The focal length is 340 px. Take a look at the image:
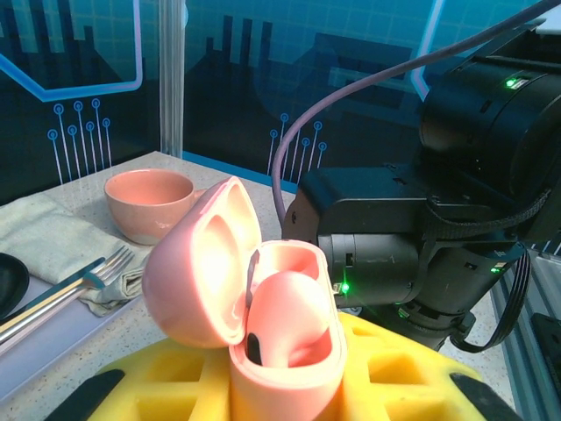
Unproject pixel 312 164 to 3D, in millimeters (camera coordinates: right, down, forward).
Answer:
(68, -96, 722)

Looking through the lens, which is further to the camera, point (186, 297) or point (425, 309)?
point (425, 309)

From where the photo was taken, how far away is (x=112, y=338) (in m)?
0.335

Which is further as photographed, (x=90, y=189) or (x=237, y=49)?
(x=237, y=49)

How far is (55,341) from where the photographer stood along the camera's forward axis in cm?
31.9

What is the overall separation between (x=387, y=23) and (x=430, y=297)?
537mm

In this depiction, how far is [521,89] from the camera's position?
14.1cm

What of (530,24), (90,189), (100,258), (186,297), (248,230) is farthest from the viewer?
(90,189)

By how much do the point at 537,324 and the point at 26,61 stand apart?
0.784 meters

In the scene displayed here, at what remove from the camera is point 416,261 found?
0.162 m

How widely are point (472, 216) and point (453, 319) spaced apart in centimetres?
8.0

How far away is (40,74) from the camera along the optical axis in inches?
20.18

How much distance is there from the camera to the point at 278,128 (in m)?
0.722

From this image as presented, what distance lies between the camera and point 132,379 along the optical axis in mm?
59

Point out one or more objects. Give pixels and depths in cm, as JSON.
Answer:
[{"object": "seated earbud", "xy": [285, 320], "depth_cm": 5.9}, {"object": "pink case", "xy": [197, 263], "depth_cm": 5.2}]

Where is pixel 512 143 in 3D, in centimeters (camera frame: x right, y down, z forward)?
(9.4, -2.7, 13.7)

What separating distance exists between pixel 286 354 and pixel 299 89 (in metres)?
0.669

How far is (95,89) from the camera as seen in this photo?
0.608 m
